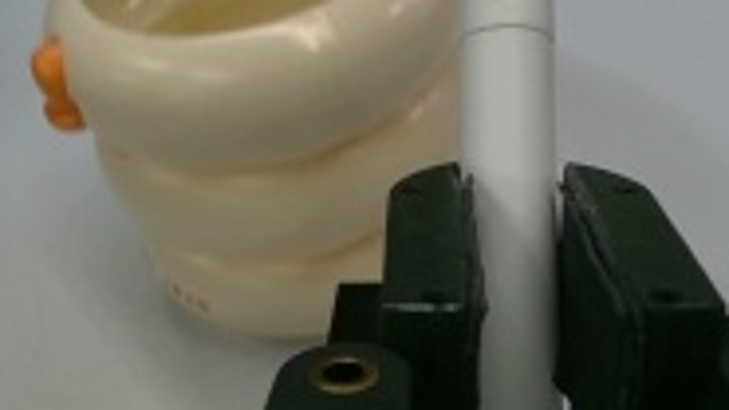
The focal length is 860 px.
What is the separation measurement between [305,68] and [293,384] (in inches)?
4.55

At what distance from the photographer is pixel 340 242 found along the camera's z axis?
8.32 inches

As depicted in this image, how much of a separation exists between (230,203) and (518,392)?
12.0 centimetres

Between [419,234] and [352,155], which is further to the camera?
[352,155]

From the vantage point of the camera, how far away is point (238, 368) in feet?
0.796

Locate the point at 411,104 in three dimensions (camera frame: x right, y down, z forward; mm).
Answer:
(11, -23, 198)

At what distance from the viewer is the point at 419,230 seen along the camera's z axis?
8.7 cm

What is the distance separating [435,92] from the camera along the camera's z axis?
20.5 centimetres

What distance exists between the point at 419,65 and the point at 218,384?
10.7cm

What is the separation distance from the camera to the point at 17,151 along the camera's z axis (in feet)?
1.076

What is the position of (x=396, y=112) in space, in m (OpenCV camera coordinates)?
(0.008, -0.021, 0.195)

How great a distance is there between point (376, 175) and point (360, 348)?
131mm

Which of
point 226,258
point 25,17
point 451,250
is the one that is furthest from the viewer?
point 25,17

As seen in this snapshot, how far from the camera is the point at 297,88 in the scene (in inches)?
6.96

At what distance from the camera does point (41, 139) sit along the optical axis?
0.331 meters

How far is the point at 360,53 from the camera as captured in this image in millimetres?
179

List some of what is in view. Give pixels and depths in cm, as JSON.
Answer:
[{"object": "white pen", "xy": [510, 132], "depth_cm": 9.7}]

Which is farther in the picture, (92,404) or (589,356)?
(92,404)
